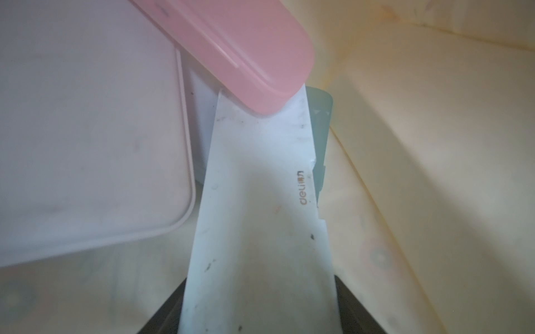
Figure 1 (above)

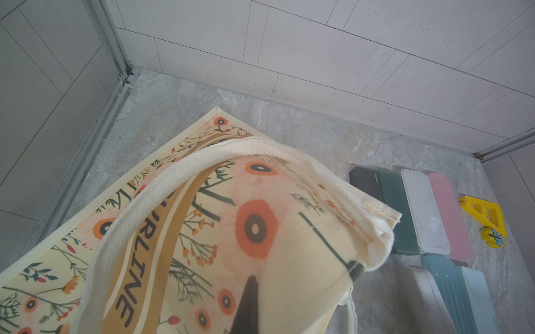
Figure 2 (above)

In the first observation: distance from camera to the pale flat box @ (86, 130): 8.1 centimeters.
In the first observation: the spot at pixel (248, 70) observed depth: 10.3 centimeters.
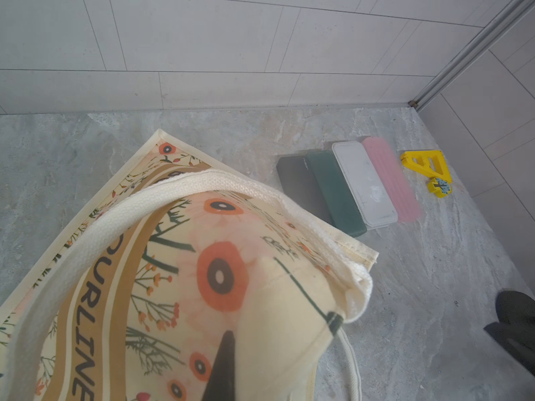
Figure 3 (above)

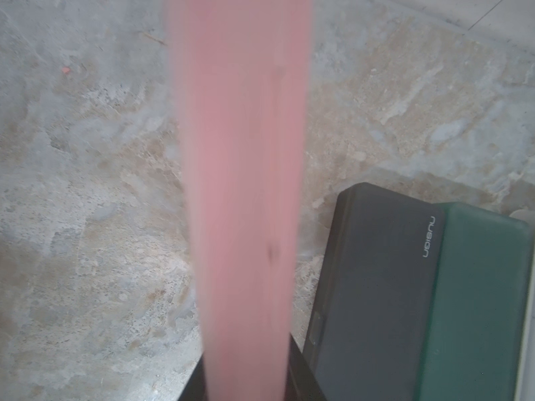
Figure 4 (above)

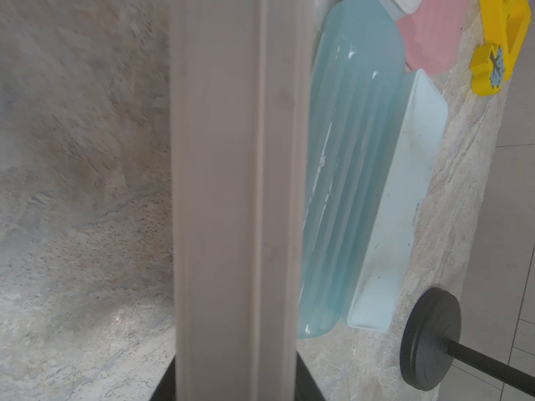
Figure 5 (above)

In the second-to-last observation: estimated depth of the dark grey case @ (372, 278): 15.1 centimeters.
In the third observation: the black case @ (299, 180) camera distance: 51.1 centimeters.
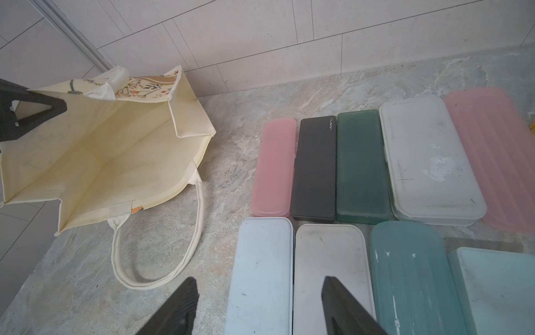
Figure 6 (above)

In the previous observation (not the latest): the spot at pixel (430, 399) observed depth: 36.4 centimeters.
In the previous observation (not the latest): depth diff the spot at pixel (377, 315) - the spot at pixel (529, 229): -19.5 centimeters.
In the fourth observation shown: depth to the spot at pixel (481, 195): 20.5 centimeters.
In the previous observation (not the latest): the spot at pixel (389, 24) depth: 19.5 centimeters.
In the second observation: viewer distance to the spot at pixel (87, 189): 34.1 centimeters.
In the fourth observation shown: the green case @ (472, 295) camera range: 16.2 centimeters.
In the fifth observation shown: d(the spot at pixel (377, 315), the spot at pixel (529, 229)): 34.8 centimeters.
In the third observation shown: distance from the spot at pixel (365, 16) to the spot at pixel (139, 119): 50.8 centimeters.
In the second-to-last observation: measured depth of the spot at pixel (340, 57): 16.9 centimeters.
